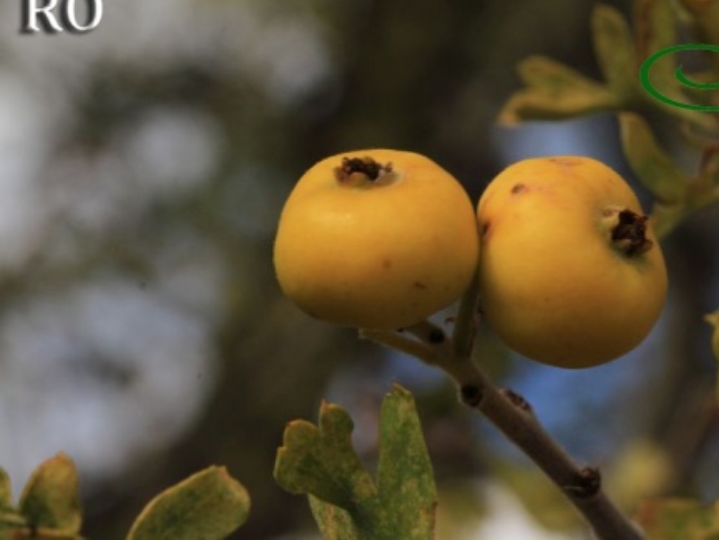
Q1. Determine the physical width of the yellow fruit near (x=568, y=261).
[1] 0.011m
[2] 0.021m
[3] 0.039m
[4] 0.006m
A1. 2

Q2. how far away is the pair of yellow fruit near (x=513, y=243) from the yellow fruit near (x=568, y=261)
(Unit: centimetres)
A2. 0.6cm.

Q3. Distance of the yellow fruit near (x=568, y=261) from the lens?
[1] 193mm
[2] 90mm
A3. 1

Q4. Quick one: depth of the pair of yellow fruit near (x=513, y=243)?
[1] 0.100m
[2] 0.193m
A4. 2

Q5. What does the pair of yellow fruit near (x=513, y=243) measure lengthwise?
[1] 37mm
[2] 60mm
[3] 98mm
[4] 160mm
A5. 1

